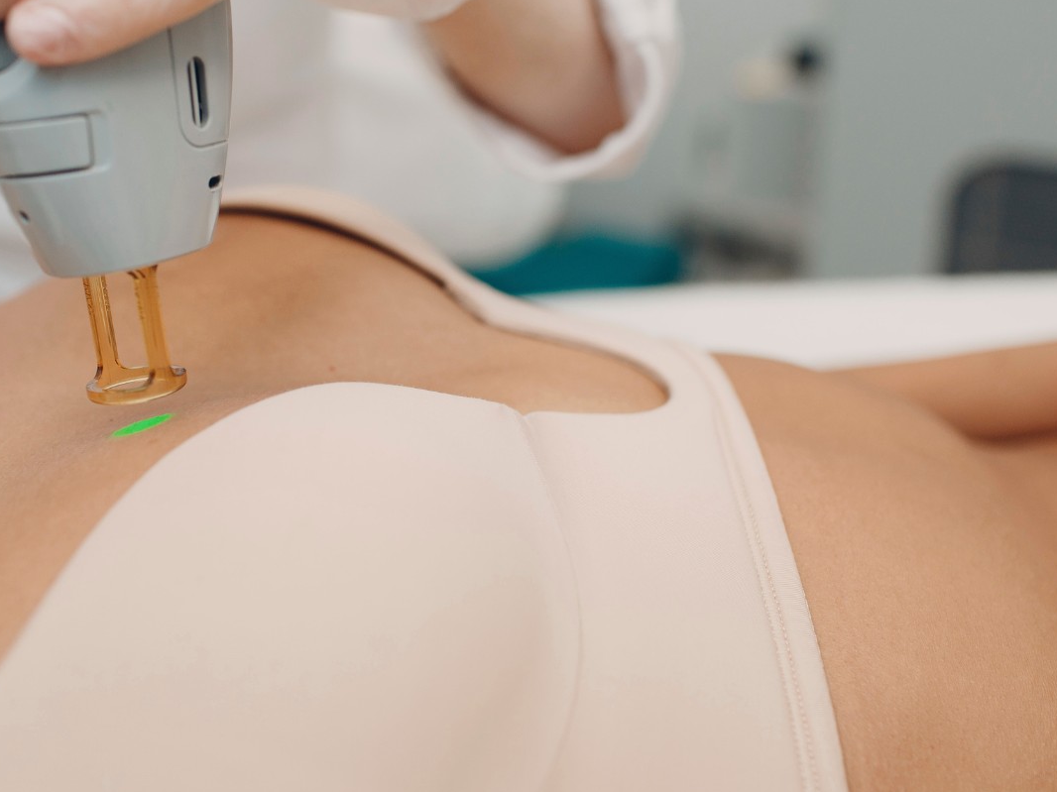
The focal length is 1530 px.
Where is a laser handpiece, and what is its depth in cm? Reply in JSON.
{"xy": [114, 170], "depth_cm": 36.0}
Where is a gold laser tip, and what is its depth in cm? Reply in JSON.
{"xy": [109, 353], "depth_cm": 41.4}
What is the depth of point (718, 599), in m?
0.398
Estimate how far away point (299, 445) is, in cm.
37.3
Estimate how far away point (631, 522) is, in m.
0.404
